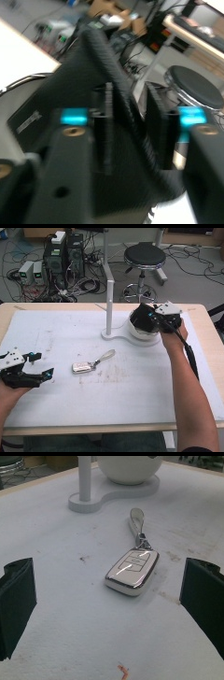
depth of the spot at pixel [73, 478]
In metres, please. 0.462 metres
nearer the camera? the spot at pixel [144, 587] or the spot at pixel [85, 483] The spot at pixel [144, 587]
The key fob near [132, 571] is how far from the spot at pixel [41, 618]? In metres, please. 0.099 metres
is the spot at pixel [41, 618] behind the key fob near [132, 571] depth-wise No
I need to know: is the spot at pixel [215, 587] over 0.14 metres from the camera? No
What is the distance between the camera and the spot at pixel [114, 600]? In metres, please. 0.201 metres
